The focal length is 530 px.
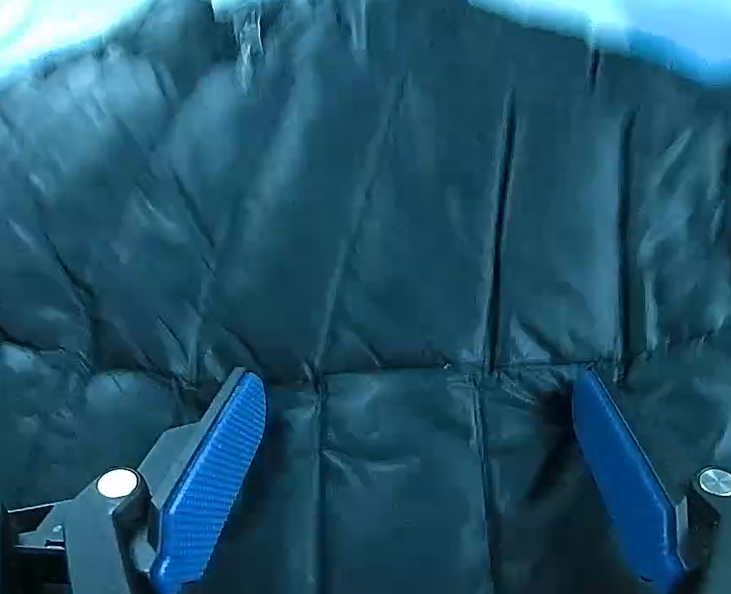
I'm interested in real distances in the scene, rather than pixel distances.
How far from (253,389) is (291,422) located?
0.02 meters

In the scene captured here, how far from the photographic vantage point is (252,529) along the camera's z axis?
4.21 inches

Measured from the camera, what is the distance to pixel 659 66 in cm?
17.6

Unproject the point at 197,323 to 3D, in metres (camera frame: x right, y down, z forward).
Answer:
(-0.046, 0.008, 0.140)

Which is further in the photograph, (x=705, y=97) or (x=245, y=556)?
(x=705, y=97)

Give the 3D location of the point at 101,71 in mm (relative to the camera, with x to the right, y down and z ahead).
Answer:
(-136, -108, 221)

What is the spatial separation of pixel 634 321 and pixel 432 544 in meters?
0.07

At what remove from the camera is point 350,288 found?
0.463 feet

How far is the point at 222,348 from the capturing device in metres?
0.14

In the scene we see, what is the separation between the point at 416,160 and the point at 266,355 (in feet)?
0.26

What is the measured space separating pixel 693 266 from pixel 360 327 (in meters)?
0.10

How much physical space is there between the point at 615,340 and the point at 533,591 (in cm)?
6.5

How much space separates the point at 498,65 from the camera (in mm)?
190

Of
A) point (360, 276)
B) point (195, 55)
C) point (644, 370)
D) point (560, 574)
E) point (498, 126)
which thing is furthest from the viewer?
point (195, 55)

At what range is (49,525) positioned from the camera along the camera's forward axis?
0.07m

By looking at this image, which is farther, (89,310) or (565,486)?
(89,310)

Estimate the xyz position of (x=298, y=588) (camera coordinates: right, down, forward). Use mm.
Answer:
(-16, 62, 98)

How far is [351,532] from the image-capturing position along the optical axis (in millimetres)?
105

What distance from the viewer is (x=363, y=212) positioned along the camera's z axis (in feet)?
0.51

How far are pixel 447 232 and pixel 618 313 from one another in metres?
0.05

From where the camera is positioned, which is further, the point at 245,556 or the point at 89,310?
the point at 89,310

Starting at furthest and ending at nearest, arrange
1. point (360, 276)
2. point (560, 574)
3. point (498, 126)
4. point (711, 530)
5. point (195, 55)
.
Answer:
point (195, 55), point (498, 126), point (360, 276), point (560, 574), point (711, 530)

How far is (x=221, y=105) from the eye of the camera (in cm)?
19.6
